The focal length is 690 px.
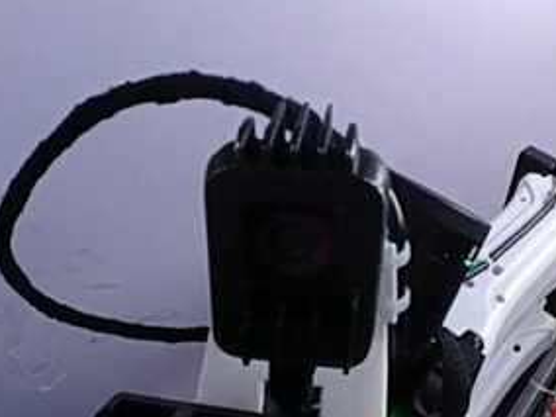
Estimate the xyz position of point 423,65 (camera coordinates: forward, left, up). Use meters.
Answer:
(0.601, -0.131, 0.127)

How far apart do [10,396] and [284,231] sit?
1.922 ft

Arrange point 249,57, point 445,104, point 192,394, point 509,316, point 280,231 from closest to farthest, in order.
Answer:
point 280,231
point 509,316
point 249,57
point 445,104
point 192,394

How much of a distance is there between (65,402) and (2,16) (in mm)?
369

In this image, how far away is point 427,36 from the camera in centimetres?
59.3

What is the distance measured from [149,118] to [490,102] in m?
0.309

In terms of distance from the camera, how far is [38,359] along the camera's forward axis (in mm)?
619

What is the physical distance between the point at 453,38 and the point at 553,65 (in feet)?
0.359

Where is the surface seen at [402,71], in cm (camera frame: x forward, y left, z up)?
(59.8, -11.1, 12.0)

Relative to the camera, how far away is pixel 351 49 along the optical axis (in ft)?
1.920

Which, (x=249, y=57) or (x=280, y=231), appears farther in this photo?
(x=249, y=57)

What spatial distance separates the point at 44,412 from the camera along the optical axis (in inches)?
25.02

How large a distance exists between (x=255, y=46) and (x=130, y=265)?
22.2 centimetres

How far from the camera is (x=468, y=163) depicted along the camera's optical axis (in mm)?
634

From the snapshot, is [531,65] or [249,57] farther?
[531,65]

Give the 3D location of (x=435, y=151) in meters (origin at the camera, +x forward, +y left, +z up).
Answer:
(0.626, -0.145, 0.053)

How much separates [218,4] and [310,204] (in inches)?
18.22

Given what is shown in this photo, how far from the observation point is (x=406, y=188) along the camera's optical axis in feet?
0.787

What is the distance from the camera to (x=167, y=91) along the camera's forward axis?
16.7 cm

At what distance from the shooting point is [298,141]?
124 mm

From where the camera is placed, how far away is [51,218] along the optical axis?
58.3cm

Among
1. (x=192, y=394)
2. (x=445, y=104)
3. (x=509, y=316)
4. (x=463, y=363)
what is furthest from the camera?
(x=192, y=394)

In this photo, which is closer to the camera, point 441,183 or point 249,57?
point 249,57
